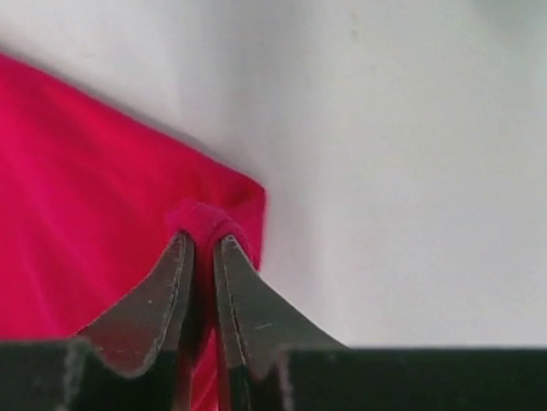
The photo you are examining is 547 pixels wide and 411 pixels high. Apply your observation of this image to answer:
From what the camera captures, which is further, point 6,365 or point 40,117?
point 40,117

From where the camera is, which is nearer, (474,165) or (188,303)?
(188,303)

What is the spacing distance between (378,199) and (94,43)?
0.102 m

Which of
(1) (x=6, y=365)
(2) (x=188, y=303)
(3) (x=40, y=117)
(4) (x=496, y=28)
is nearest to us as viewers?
(1) (x=6, y=365)

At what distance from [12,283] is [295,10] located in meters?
0.143

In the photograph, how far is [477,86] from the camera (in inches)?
6.44

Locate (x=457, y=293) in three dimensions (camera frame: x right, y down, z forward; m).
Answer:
(0.057, 0.028, 0.185)

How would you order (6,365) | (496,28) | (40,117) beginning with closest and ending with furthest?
(6,365)
(496,28)
(40,117)

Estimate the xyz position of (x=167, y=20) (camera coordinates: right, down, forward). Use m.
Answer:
(-0.033, -0.057, 0.168)

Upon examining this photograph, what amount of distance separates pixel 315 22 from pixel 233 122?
39 millimetres

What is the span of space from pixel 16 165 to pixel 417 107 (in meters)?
0.132

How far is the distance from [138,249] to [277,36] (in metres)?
0.084

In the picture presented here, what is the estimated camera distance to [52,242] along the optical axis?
19.5 cm

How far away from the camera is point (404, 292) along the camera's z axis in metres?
0.187

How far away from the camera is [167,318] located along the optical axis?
3.52 inches

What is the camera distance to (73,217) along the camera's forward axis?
0.190 meters

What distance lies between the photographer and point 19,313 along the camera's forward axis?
0.208m

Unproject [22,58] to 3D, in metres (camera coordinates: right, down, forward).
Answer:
(-0.084, -0.049, 0.178)

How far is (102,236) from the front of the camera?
191 mm

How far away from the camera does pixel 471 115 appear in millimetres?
166

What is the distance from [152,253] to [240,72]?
6.8cm

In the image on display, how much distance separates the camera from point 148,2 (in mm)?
167
